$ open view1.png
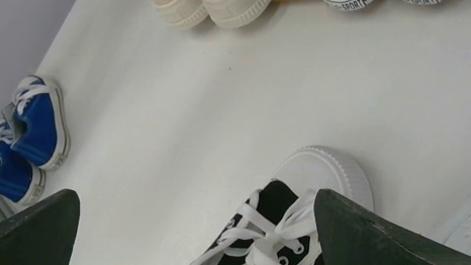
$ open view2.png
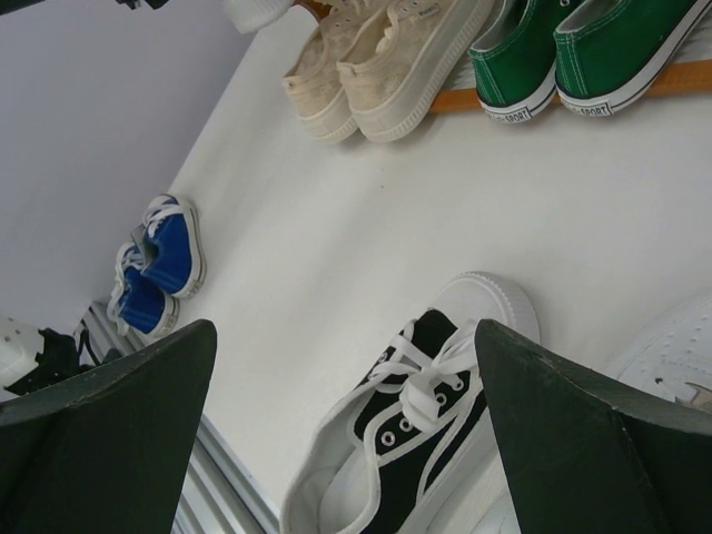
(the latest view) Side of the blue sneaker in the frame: left.
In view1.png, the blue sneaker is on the left.
